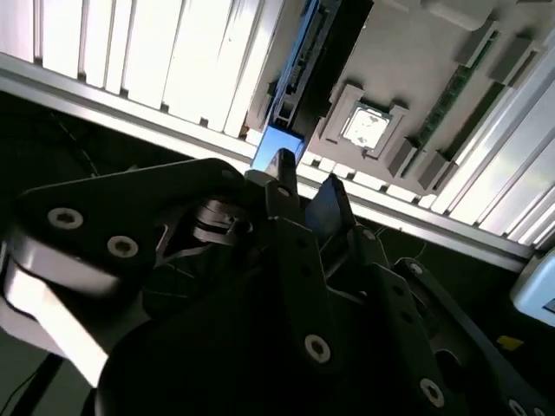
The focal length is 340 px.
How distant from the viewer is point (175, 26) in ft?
0.965

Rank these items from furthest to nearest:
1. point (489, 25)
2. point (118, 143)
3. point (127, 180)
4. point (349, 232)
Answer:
point (118, 143), point (489, 25), point (349, 232), point (127, 180)

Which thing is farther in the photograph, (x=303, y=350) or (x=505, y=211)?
(x=505, y=211)

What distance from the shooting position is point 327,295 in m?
0.080

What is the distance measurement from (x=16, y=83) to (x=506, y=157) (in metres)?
0.483

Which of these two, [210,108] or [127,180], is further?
[210,108]

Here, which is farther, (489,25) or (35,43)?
(35,43)

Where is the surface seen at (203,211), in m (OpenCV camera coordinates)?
(-0.023, 0.001, 0.107)

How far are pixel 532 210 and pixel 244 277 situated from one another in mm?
409

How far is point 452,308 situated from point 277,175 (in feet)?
0.247

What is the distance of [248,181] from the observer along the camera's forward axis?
0.119m

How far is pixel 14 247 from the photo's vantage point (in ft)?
0.218

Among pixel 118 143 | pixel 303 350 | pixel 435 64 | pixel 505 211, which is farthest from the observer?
pixel 118 143

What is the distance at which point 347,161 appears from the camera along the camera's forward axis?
0.345 metres

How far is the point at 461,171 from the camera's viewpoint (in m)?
0.354

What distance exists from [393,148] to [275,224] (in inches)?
10.63

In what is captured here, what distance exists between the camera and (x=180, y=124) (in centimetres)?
34.0

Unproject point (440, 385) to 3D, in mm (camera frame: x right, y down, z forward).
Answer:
(34, 37, 70)

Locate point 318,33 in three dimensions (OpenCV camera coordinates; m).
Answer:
(0.019, -0.078, 0.154)

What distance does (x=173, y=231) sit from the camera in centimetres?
9.7

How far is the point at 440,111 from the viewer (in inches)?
11.71

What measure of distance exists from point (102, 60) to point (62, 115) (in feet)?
3.538

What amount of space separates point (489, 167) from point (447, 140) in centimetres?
6.2
